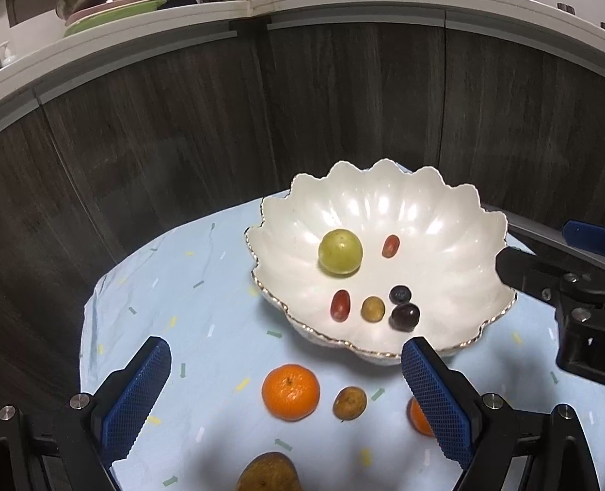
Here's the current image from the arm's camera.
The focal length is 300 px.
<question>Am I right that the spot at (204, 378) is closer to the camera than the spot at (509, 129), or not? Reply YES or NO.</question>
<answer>YES</answer>
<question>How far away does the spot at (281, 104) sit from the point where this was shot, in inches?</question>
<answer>23.6 inches</answer>
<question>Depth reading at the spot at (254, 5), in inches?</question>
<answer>17.3 inches</answer>
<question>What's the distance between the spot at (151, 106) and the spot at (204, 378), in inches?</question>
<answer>16.0 inches</answer>
